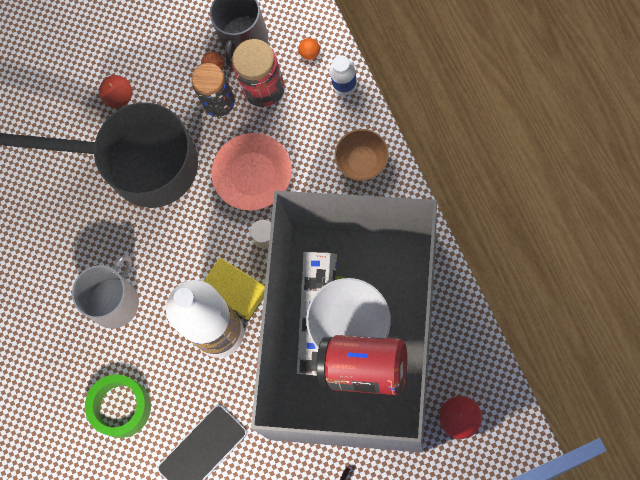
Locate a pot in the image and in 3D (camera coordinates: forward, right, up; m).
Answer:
(134, 153), at (2.183, -0.339, 0.158)

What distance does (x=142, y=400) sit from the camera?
79.71 inches

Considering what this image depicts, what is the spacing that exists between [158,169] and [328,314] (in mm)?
446

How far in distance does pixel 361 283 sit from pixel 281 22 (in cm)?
56.5

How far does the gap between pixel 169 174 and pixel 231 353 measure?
350 millimetres

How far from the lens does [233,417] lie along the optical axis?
2.045 m

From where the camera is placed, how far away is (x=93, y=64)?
223.8 centimetres

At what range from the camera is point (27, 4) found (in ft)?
7.486

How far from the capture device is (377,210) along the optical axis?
77.14 inches

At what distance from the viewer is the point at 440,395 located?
202.9 cm

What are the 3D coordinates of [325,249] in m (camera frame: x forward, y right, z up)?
(2.107, 0.010, -0.017)

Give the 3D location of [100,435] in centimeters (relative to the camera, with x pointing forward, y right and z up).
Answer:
(206.5, -38.0, -33.8)

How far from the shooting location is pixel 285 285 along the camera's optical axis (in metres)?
2.077

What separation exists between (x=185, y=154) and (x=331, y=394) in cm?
51.4

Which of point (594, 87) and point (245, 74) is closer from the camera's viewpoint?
point (245, 74)

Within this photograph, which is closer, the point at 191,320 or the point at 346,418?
the point at 191,320

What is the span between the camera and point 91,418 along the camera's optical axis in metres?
2.025

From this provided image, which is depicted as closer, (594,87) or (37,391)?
(37,391)

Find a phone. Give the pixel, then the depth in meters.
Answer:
(203, 447), 2.036 meters
